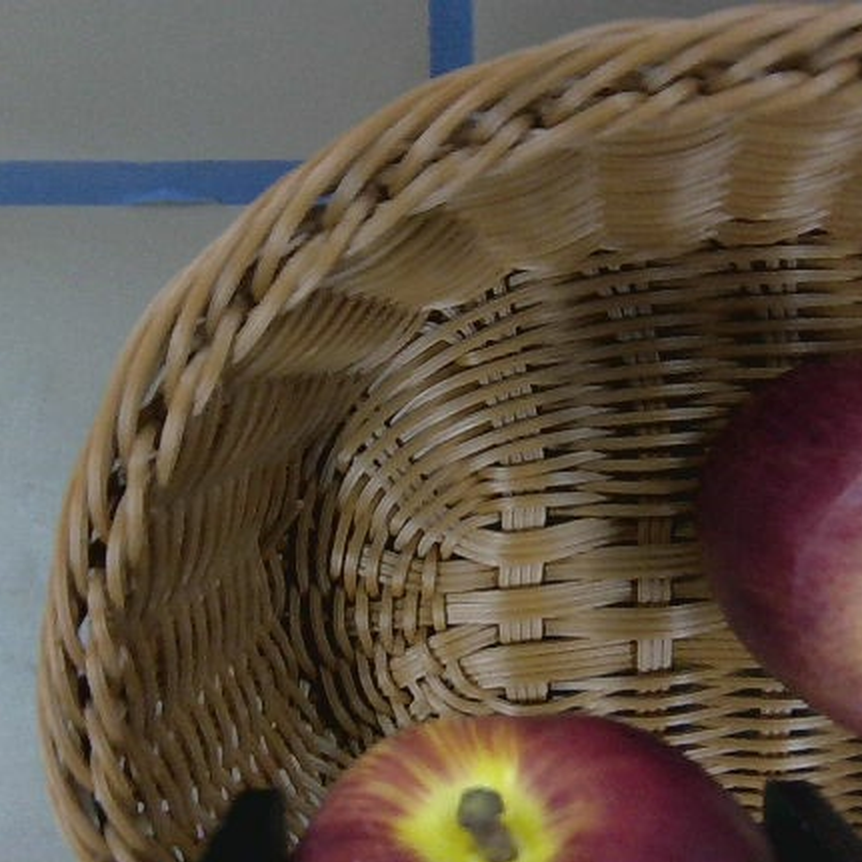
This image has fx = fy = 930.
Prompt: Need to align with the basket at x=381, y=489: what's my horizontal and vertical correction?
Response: left by 29mm, then up by 48mm

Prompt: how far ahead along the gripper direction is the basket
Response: roughly 68mm

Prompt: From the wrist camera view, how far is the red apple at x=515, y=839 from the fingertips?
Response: roughly 30mm

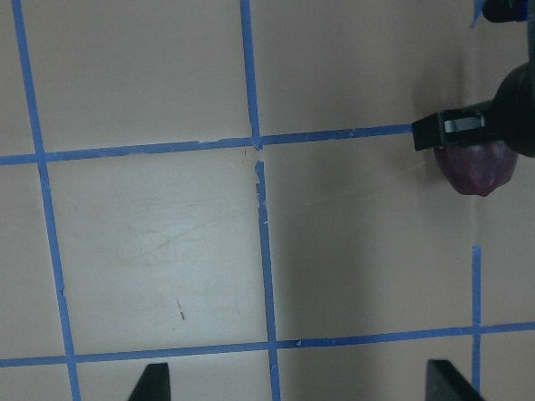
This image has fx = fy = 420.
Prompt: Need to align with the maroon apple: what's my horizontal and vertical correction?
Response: right by 193mm, then up by 78mm

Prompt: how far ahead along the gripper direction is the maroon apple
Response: roughly 255mm

